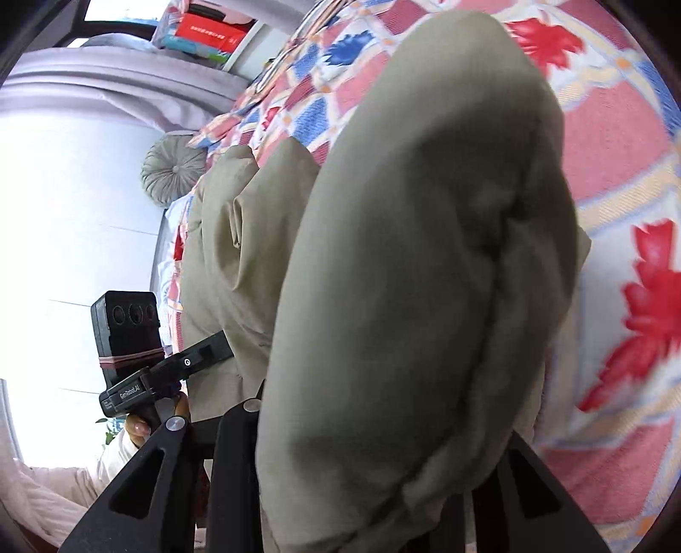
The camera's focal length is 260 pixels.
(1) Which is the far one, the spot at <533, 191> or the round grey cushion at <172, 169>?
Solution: The round grey cushion at <172, 169> sits farther back.
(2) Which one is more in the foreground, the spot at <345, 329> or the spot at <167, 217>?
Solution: The closer one is the spot at <345, 329>.
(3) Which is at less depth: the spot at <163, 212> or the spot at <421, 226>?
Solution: The spot at <421, 226>, by the look of it.
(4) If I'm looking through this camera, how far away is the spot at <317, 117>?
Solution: It's about 17.7 inches away.
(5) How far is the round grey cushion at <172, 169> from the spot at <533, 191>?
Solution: Around 51.4 inches, point to point.
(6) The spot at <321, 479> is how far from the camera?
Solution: The depth is 2.0 inches.
